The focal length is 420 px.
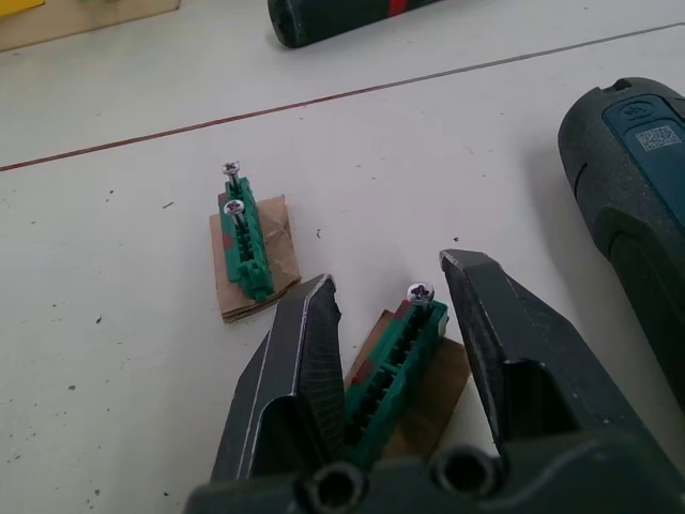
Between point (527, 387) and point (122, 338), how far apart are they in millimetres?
116

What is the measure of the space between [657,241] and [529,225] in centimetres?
4.2

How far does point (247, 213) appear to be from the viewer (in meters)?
0.13

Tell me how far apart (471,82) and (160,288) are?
0.513 feet

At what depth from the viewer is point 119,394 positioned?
11.7 cm

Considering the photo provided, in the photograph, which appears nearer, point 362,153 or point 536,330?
point 536,330

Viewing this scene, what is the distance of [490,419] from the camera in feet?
0.24

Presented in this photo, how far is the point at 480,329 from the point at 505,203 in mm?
79

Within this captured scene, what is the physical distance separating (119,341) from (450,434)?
0.10m

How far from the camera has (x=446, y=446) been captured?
0.327 ft

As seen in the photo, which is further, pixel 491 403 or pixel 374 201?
pixel 374 201

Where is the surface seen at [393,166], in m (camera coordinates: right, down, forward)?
(0.018, -0.033, 0.157)

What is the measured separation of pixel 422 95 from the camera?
18.5 cm

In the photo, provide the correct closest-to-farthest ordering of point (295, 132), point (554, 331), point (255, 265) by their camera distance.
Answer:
1. point (554, 331)
2. point (255, 265)
3. point (295, 132)

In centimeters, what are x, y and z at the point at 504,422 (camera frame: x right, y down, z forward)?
(2.6, 2.7, 6.7)

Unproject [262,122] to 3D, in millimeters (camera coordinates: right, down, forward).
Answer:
(-37, -59, 187)

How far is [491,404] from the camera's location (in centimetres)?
7.2

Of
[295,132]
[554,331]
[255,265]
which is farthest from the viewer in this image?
[295,132]

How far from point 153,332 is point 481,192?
116 mm

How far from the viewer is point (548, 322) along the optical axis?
6.8 cm

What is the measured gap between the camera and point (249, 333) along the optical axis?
4.89 inches

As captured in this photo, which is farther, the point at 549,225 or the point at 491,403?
the point at 549,225

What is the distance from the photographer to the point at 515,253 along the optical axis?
12.7 centimetres
